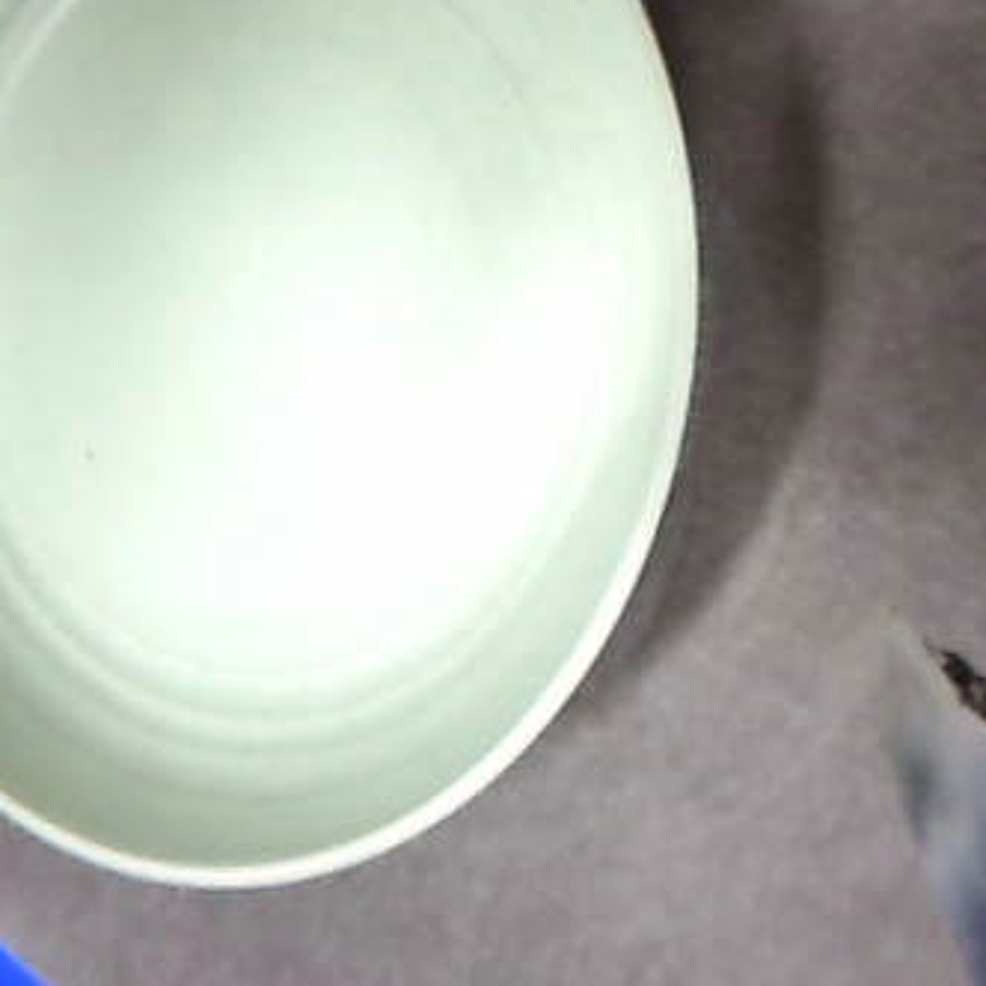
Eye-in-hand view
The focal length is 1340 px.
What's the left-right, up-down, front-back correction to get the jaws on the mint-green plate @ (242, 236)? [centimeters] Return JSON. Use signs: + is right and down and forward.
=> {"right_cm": -3.4, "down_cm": -1.3, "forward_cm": 12.9}
